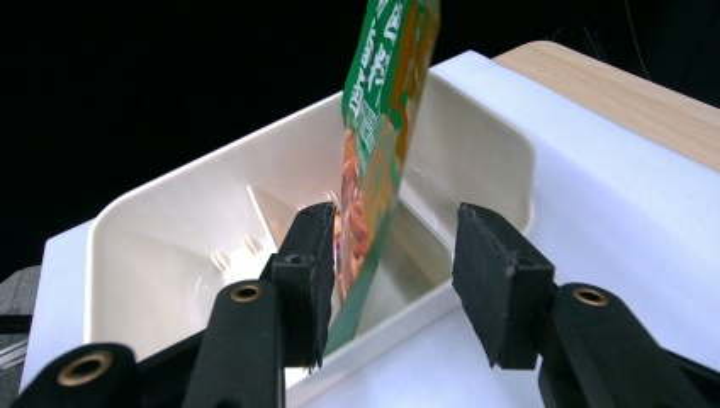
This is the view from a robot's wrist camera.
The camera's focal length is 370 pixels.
Q: tray visible?
A: yep
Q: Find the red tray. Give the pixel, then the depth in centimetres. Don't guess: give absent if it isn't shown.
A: absent
Q: Looking at this photo, is the surface at [714, 118] or the surface at [624, 85] farther from where the picture was taken? Reply in plain English.
A: Farther: the surface at [624, 85]
